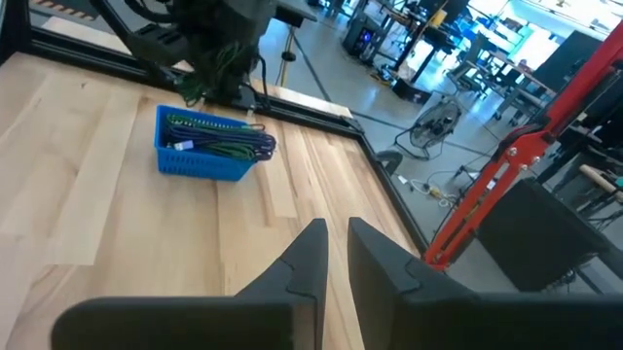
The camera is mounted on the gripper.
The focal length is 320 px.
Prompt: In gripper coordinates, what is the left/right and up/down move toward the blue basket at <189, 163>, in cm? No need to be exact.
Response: 19 left and 9 down

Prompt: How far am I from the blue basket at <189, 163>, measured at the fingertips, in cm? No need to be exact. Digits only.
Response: 40

